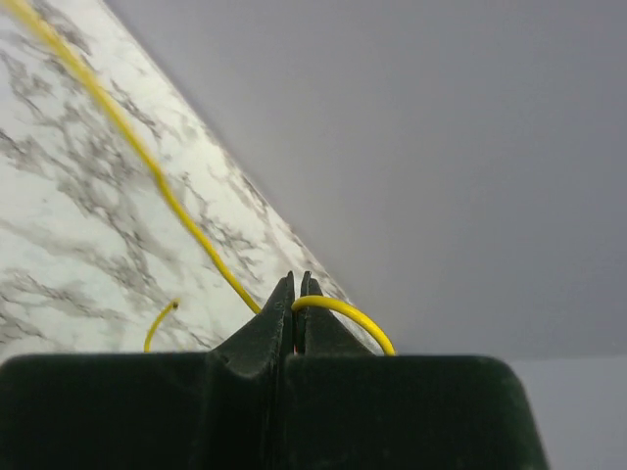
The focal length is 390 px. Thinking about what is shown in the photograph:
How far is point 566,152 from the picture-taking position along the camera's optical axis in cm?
37.0

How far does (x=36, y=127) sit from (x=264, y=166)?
0.978 ft

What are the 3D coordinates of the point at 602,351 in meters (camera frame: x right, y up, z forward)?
(0.360, -0.143, 0.477)

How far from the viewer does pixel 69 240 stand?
1.475 feet

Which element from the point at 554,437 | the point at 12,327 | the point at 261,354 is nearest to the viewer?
the point at 261,354

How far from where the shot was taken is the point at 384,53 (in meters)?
0.408

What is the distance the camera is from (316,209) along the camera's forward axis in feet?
1.980

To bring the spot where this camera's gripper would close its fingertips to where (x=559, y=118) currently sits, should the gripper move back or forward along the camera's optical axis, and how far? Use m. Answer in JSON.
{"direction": "forward", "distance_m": 0.208}

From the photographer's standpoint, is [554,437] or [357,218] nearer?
[554,437]

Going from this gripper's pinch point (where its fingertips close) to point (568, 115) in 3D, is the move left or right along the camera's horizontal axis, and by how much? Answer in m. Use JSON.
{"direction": "right", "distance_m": 0.240}

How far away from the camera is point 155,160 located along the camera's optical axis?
1.785 feet

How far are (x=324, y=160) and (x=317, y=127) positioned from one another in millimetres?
47

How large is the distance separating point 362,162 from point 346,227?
0.400 feet

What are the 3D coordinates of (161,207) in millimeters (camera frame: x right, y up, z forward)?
(-213, 41, 528)

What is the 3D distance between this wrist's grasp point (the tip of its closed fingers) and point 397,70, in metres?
0.342

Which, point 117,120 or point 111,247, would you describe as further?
point 117,120

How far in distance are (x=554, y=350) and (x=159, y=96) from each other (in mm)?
674

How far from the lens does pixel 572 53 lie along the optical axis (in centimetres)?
32.4

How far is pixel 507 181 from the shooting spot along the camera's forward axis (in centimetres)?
41.8

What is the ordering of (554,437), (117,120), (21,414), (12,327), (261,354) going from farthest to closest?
(117,120) → (554,437) → (12,327) → (261,354) → (21,414)

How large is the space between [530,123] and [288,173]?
1.094ft

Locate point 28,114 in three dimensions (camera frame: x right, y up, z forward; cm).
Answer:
(-35.1, 15.0, 46.5)

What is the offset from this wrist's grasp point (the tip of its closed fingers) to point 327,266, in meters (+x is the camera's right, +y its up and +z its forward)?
(0.026, -0.032, 0.522)

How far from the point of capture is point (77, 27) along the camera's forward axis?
53.4 cm

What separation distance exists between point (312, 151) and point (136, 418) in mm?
526

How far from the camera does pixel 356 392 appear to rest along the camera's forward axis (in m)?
0.032

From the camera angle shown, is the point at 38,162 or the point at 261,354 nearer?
the point at 261,354
